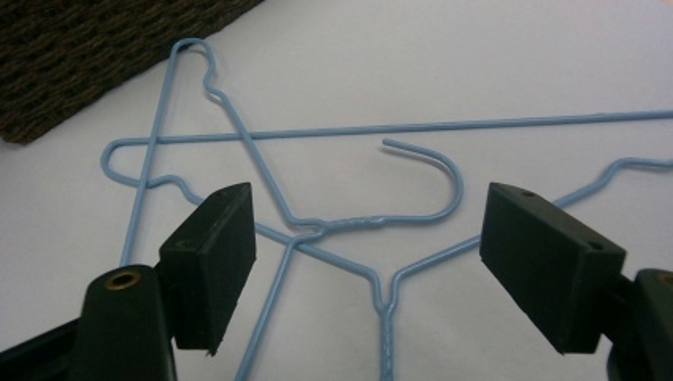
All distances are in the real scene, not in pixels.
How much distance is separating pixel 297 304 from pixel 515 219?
0.12 m

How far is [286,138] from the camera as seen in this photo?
0.24 m

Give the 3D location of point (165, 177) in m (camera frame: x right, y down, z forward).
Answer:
(-0.114, -0.009, 0.230)

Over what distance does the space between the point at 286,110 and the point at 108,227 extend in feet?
0.46

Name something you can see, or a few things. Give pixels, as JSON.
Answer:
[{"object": "hanger hook", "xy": [457, 188]}]

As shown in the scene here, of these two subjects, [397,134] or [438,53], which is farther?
[438,53]

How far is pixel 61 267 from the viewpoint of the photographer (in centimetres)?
20.6

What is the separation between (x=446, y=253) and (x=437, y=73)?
14.1 cm

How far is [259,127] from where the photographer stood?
0.811 feet

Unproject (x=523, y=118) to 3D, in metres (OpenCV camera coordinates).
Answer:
(0.121, -0.046, 0.222)

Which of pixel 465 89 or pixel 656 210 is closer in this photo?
pixel 656 210

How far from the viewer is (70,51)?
0.828ft

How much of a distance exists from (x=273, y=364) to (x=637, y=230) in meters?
0.20

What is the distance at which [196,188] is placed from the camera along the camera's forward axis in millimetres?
226

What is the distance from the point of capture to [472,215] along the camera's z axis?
192 mm

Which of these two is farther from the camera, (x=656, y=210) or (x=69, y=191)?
(x=69, y=191)

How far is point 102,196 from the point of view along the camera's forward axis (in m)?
0.23

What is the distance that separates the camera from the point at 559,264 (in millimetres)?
72
